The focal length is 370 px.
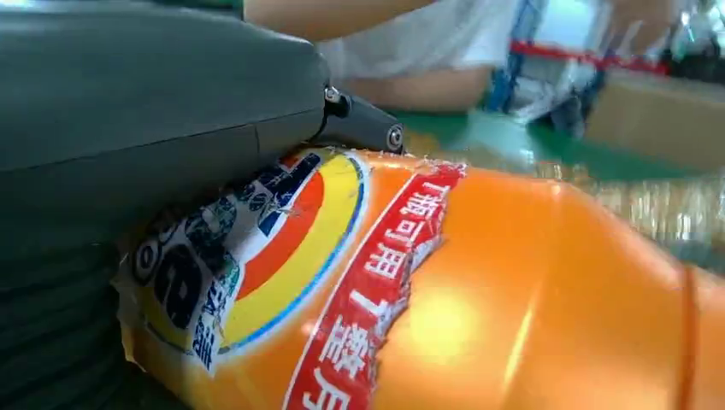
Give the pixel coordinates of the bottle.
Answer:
[514,307]

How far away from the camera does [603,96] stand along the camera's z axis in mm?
692

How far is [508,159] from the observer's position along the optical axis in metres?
0.55

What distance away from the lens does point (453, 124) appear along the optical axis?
2.230ft
